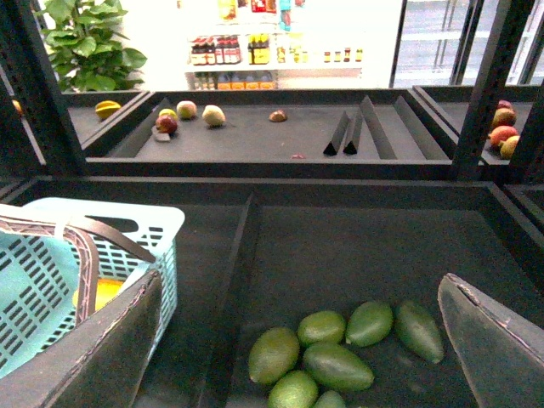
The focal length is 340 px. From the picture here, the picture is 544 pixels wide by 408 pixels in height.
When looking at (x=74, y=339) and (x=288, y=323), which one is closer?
(x=74, y=339)

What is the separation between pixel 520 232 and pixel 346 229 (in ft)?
1.147

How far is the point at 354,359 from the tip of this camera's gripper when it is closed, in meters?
0.432

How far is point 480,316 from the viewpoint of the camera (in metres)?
0.082

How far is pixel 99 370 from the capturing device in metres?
0.070

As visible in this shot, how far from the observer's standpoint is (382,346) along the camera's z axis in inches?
20.63

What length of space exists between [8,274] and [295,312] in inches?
17.79

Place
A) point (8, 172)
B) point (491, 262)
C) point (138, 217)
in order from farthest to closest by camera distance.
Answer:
1. point (8, 172)
2. point (491, 262)
3. point (138, 217)

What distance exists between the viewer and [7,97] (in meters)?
0.816

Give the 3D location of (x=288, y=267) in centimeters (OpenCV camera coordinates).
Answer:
(3.3, 11.9, 68.4)

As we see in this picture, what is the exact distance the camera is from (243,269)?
0.639 meters

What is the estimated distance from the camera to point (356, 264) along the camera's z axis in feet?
2.255

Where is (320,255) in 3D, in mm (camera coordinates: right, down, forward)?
(100, 99, 713)

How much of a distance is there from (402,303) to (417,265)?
0.149 meters

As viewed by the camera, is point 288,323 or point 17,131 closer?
point 288,323

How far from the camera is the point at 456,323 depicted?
0.092 m

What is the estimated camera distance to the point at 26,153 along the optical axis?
2.934ft

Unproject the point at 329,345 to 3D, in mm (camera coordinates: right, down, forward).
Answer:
(83, 201, 494)

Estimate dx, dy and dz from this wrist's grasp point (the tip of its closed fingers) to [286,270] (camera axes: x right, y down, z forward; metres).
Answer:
(0.019, 0.102, 0.576)

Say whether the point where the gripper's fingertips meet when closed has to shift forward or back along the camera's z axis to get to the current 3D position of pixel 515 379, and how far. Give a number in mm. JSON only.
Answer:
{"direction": "back", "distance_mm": 28}

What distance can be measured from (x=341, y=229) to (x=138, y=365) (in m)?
0.727

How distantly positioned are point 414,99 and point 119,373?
58.57 inches

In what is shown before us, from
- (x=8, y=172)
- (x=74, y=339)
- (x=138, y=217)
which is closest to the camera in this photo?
(x=74, y=339)

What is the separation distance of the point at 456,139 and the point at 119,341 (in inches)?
43.31

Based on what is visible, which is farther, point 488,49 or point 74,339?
point 488,49

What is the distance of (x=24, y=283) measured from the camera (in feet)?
1.742

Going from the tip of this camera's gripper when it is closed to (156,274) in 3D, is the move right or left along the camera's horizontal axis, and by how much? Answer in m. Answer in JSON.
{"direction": "left", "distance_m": 0.041}
